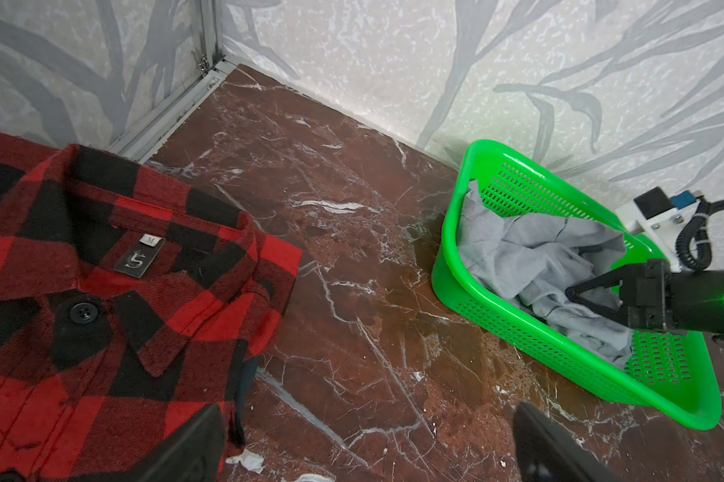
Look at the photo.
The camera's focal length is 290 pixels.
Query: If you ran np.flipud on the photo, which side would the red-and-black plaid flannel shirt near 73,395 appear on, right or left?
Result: left
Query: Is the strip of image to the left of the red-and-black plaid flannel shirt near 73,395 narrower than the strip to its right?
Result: yes
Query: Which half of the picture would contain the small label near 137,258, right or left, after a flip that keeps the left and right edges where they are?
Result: left
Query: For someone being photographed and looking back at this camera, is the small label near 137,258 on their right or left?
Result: right
